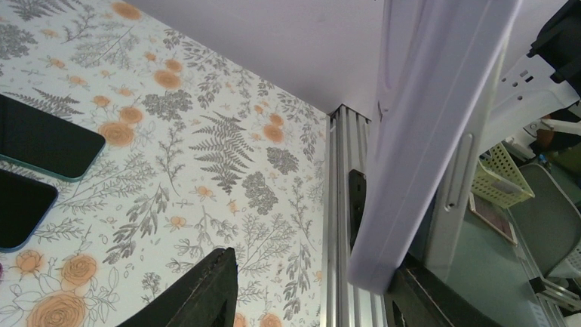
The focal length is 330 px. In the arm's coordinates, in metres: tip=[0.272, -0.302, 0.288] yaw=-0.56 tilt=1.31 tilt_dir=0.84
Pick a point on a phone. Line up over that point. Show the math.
Phone: at (31, 137)
Where the gripper would land: (311, 266)
Offset right in the image ≈ -0.186 m
Offset up in the image ≈ 0.212 m
Image right, in the arm's axes = (cos(yaw), sin(yaw)) = (cos(-0.56), sin(-0.56)) = (0.847, -0.531)
Image up, in the arm's axes = (-sin(yaw), cos(yaw)) = (0.531, 0.847)
Move = offset right * image right + offset up * image up = -0.186 * (0.847, -0.531) + 0.212 * (0.531, 0.847) = (-0.045, 0.278) m
New position = tip + move = (0.272, -0.302) + (-0.045, 0.278) = (0.227, -0.024) m
Length of the move = sqrt((-0.045)^2 + 0.278^2) = 0.282 m
Lined up before the move (within 0.02 m)? 0.282 >= 0.02, so no
